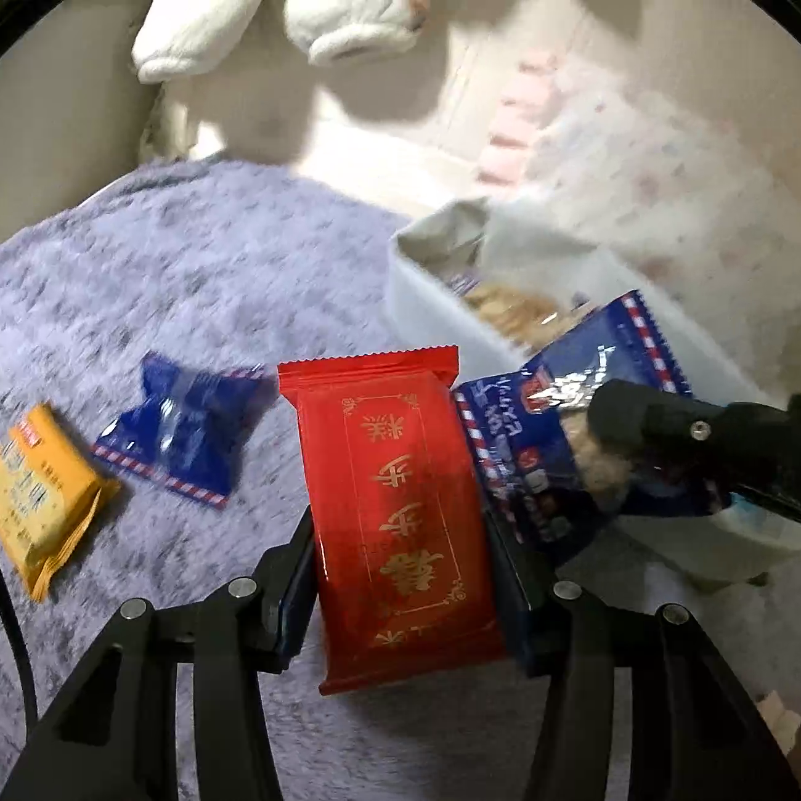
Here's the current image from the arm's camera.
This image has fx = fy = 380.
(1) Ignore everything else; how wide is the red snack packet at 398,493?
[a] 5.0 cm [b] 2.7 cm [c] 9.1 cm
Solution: a
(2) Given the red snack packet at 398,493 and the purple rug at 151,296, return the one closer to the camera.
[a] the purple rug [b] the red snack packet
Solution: b
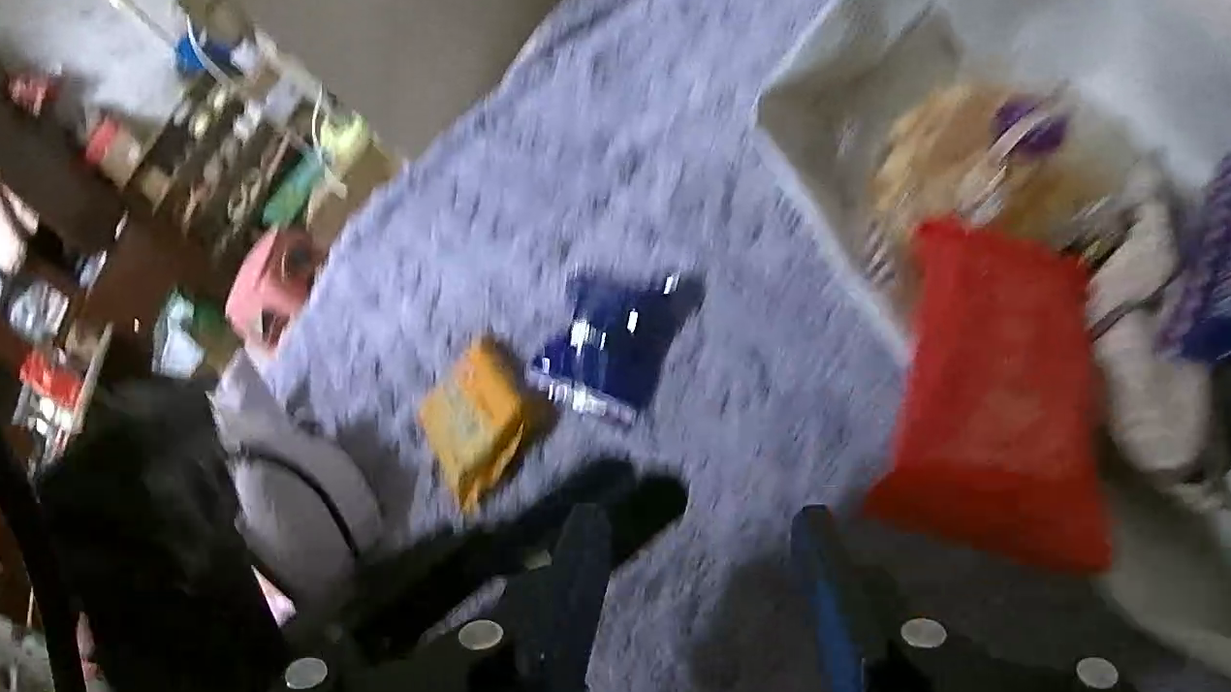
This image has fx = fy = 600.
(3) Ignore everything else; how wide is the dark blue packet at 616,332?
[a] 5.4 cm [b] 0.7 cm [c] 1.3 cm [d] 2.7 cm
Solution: a
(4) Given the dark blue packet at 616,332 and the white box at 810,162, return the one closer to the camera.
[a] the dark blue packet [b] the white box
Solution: b
